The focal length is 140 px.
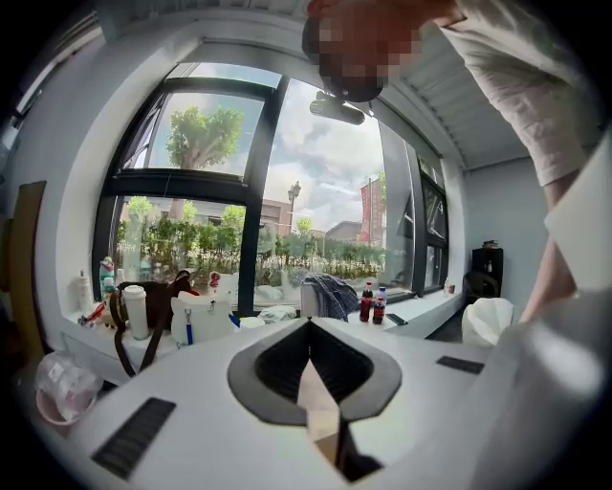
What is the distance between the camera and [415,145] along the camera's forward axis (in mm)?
1251

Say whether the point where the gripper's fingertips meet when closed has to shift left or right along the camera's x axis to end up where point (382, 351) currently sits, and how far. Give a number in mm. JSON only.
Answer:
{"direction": "right", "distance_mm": 27}

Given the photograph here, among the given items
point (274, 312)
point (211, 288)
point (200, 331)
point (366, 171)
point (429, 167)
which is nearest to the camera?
point (200, 331)

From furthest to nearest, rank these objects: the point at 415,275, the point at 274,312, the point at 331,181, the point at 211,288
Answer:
the point at 415,275 → the point at 331,181 → the point at 211,288 → the point at 274,312

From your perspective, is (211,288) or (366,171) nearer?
(211,288)

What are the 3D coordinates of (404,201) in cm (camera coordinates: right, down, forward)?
(101.1, -44.5, 125.2)

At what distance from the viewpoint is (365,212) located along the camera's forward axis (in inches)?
40.44

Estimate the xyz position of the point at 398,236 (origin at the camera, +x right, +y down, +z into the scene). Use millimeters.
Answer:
(874, -80, 1211)

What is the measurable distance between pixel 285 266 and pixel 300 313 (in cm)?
26.9

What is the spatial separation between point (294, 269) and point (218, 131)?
3.134 feet

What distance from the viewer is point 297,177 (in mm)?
808

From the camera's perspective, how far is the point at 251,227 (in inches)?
25.83

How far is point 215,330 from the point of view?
1.354 feet

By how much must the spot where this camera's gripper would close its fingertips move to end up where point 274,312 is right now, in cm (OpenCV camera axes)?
(-13.6, 23.4, 46.7)

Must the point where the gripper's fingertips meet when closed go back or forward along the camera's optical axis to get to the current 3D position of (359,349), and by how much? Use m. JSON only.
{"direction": "back", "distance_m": 0.055}

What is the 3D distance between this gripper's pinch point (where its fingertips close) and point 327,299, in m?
0.565

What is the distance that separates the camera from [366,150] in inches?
40.24

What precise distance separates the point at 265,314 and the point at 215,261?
0.377 m

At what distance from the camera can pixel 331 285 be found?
2.267 ft

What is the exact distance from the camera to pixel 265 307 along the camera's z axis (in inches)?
28.77

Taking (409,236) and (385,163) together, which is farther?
(409,236)

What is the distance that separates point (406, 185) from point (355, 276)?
45.28 inches

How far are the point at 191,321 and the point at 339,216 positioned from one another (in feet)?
3.082

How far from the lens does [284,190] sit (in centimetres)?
78.2

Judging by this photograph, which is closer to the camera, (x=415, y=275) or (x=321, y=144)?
(x=321, y=144)

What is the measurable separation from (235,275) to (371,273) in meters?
0.969

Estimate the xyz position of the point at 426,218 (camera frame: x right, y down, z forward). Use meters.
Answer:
(1.306, -0.287, 1.258)
